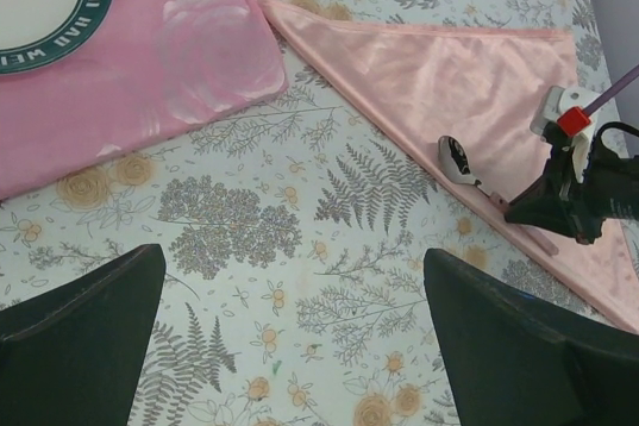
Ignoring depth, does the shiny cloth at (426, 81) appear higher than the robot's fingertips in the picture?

Yes.

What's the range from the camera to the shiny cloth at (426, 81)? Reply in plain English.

Depth: 54.0 centimetres.

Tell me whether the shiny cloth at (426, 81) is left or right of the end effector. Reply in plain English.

The answer is right.

